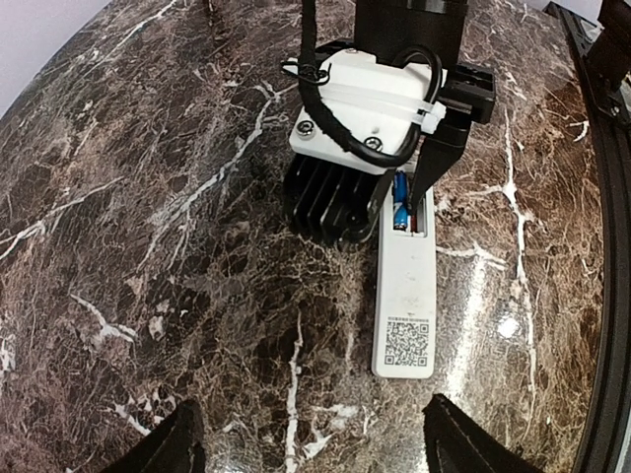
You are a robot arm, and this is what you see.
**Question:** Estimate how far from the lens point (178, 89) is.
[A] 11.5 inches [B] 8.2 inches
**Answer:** [A] 11.5 inches

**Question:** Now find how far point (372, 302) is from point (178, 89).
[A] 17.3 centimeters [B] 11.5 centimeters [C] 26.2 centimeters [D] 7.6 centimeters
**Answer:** [C] 26.2 centimeters

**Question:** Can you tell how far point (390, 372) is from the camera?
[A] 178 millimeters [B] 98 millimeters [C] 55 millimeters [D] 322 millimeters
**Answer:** [A] 178 millimeters

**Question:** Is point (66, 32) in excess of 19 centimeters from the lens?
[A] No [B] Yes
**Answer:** [B] Yes

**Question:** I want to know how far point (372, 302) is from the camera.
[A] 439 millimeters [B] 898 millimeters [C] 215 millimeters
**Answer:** [C] 215 millimeters

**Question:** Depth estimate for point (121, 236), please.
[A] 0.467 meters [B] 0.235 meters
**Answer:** [B] 0.235 meters

